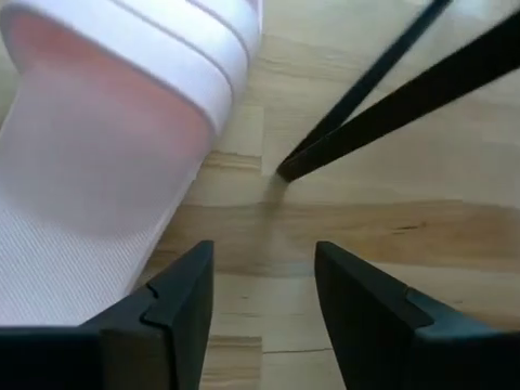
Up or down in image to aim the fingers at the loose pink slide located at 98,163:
Up.
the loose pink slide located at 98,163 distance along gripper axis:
2.2 inches.
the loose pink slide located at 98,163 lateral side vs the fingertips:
Left.
